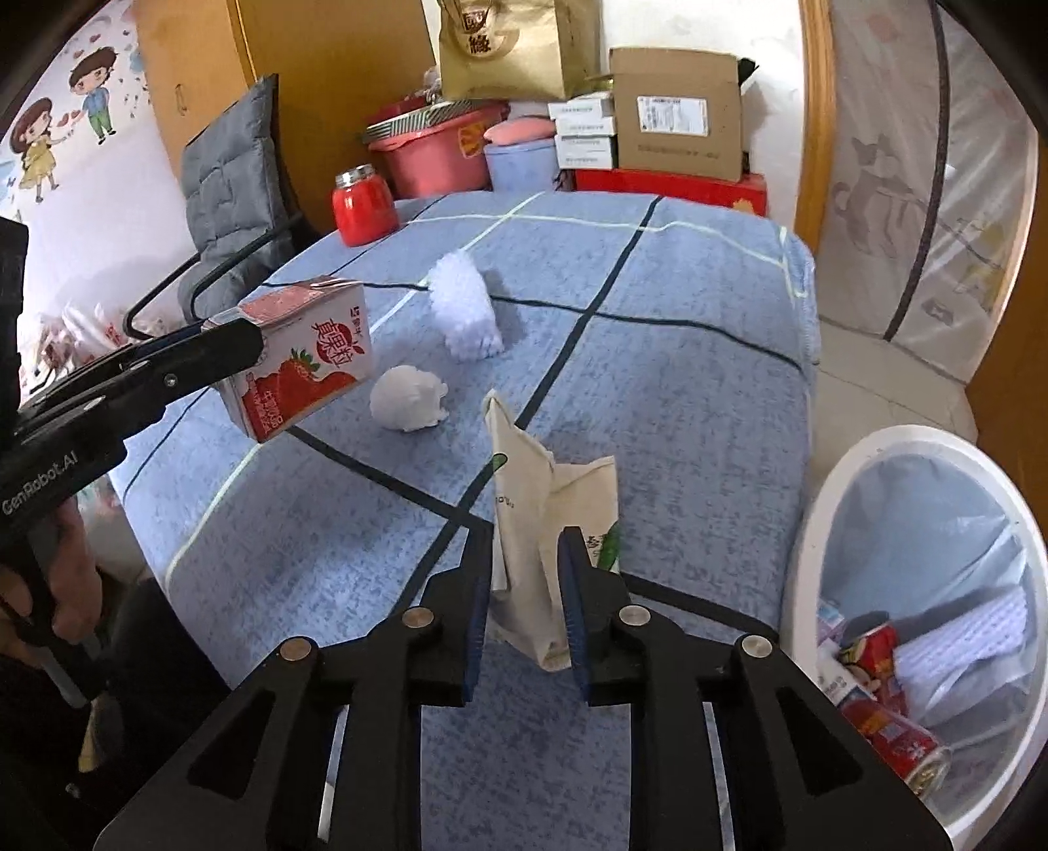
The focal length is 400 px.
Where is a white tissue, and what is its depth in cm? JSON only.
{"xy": [405, 397], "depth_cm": 20.1}
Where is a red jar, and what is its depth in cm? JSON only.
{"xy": [365, 214], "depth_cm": 42.3}
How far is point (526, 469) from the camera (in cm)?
13.0
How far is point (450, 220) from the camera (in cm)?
42.9
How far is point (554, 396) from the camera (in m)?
0.211
